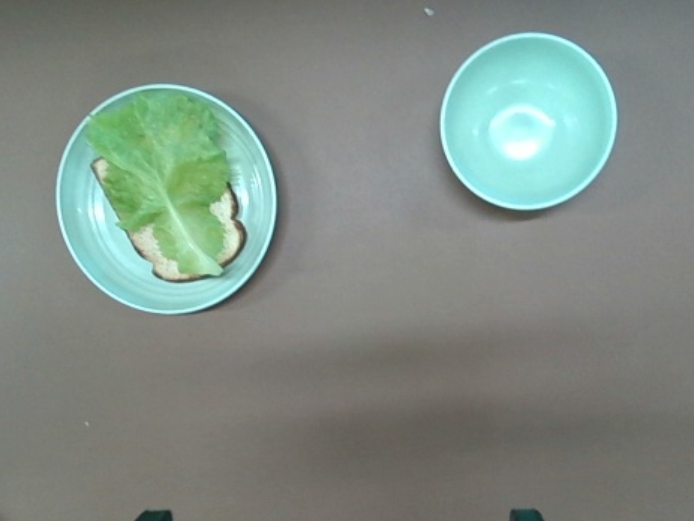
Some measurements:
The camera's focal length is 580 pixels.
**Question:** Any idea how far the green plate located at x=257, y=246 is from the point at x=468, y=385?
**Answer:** Approximately 22.7 cm.

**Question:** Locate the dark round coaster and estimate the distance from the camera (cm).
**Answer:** I don't see a dark round coaster.

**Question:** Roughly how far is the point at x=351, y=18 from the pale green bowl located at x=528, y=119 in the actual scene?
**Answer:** Approximately 17.7 cm.

